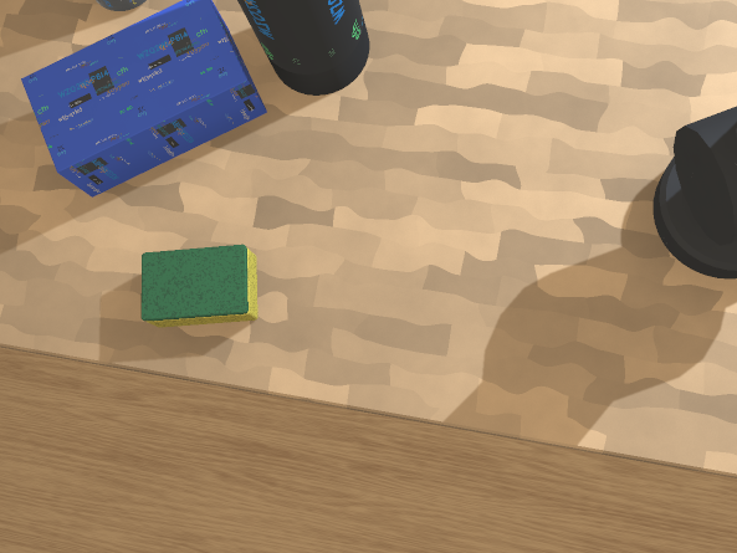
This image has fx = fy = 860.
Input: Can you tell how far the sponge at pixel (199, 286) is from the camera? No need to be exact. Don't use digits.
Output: sixty-eight centimetres
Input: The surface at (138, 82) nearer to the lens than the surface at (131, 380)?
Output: yes
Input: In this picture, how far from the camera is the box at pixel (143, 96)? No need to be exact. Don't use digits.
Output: seventy centimetres
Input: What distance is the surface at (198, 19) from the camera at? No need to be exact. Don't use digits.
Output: seventy-one centimetres
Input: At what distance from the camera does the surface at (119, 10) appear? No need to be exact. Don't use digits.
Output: seventy-eight centimetres
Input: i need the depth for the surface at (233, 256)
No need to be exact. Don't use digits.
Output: sixty-nine centimetres
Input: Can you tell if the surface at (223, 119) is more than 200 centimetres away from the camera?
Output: no
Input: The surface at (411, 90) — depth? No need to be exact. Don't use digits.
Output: seventy-four centimetres
